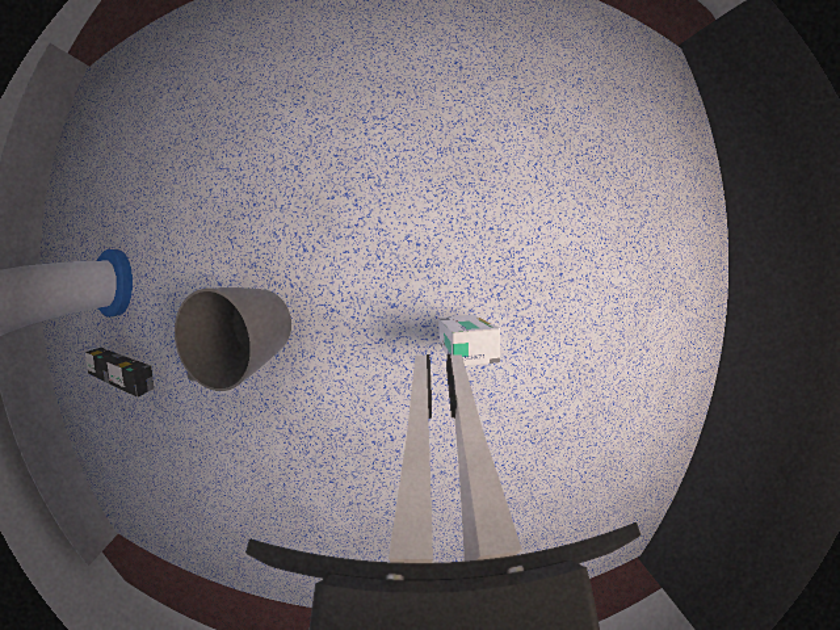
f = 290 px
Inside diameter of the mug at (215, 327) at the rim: 7.3 centimeters
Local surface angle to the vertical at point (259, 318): 2 degrees
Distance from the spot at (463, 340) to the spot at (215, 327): 22.2 centimeters
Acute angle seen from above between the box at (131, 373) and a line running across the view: 7 degrees
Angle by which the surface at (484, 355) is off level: 0 degrees
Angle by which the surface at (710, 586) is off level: 90 degrees
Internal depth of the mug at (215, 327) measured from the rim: 8.5 centimeters
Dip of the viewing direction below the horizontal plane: 82 degrees
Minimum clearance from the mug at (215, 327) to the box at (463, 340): 13.7 centimeters
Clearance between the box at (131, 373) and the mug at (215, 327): 13.5 centimeters
